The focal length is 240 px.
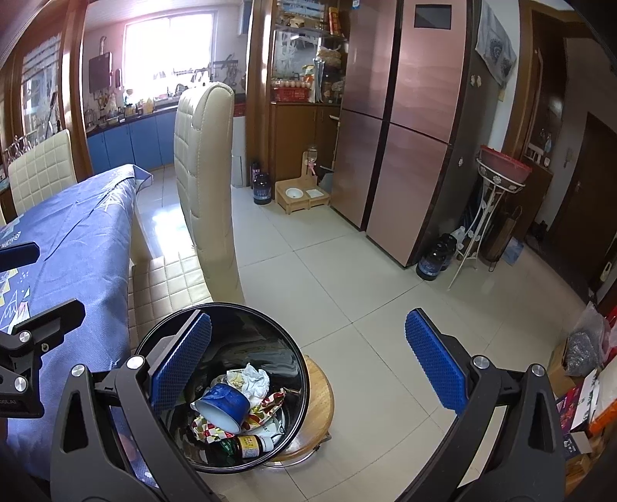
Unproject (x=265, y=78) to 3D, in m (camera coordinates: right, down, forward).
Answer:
(-0.309, -1.254, 1.427)

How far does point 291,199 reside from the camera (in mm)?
1780

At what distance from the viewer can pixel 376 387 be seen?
32.80 inches

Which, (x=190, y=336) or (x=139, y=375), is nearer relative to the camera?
(x=139, y=375)

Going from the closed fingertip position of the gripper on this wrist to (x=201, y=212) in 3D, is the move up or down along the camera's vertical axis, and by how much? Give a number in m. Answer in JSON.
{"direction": "up", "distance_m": 0.089}

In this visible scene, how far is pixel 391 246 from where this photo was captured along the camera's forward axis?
1437 millimetres

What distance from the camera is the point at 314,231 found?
1.65m

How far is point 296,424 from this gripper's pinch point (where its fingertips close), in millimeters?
153

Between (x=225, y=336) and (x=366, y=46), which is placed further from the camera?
(x=366, y=46)

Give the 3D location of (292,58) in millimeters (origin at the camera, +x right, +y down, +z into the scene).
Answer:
(-129, -1616, 1563)

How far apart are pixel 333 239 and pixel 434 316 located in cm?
81.9

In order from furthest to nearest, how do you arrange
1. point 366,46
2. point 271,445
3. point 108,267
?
1. point 366,46
2. point 271,445
3. point 108,267

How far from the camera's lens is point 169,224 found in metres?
1.68

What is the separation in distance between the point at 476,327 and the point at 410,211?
0.79 m

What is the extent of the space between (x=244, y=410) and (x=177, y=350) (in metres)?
0.31

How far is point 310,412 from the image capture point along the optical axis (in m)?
0.41

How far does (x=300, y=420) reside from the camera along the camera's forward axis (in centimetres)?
19.4

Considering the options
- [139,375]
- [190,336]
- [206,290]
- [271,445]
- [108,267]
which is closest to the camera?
[139,375]

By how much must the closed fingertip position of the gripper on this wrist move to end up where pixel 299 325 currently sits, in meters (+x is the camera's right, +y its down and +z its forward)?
(-0.037, 0.320, 0.933)

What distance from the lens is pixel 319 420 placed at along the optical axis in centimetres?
39.2

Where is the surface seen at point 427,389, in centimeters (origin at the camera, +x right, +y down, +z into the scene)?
(52.1, 61.5, 80.9)

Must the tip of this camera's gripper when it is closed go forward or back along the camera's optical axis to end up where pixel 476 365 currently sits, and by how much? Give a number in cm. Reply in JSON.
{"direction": "back", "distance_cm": 7.2}

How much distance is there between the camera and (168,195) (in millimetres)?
2041

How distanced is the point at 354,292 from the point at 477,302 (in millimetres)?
842

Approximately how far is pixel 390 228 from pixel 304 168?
0.91 metres

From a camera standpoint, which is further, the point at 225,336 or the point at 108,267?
the point at 225,336

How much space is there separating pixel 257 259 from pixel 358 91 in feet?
4.01
